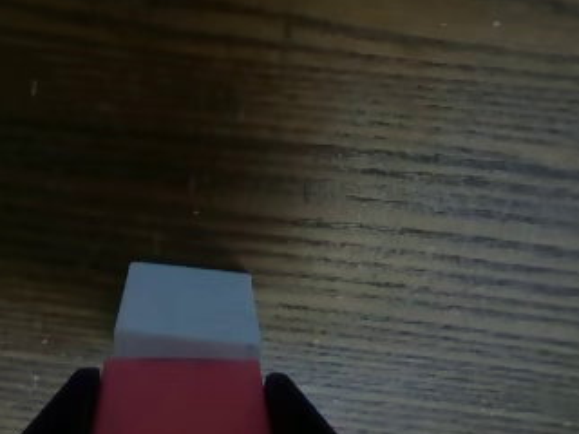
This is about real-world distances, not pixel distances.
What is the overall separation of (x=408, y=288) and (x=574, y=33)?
58 mm

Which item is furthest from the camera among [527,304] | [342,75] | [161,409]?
[527,304]

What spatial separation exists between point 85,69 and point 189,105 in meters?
0.021

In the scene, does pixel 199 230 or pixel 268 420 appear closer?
pixel 268 420

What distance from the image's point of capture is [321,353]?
0.136 m

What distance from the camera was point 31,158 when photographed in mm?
110

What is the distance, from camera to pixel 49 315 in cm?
12.3

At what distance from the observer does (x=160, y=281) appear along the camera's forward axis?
116 mm

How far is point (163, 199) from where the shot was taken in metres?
0.118

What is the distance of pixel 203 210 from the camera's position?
0.120 meters

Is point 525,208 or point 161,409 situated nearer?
point 161,409

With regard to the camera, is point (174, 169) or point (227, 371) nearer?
point (227, 371)

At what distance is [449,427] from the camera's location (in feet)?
0.488

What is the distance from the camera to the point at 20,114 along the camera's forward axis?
107mm

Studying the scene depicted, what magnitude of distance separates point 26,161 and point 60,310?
0.034 metres

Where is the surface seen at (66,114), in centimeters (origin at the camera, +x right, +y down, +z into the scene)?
(-4.3, -2.0, 10.8)

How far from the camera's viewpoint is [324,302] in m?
0.132

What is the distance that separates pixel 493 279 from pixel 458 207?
0.75 inches

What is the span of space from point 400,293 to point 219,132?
5.3 centimetres

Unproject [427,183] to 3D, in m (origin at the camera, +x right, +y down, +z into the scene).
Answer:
(0.027, -0.007, 0.125)

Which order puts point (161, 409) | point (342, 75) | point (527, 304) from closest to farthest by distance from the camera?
point (161, 409), point (342, 75), point (527, 304)

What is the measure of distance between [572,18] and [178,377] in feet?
0.315

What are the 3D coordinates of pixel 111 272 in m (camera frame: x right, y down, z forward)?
(-0.038, 0.012, 0.122)
